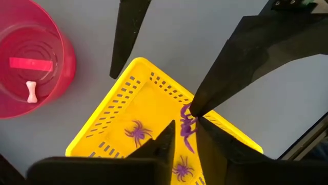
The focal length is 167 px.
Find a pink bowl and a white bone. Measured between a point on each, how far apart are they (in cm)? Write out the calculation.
Pink bowl: at (31, 56), depth ≈ 19.4 cm
White bone: at (32, 92), depth ≈ 19.0 cm
Offset across the image ≈ 4.3 cm
Depth offset = 19.4 − 19.0 = 0.4 cm
Straight-line distance = √(offset across the image² + depth offset²) = √(4.3² + 0.4²) = 4.3 cm
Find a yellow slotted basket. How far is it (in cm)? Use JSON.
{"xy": [117, 128], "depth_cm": 20.2}
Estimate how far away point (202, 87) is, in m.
0.11
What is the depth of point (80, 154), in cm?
15.5
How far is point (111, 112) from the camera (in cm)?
17.5
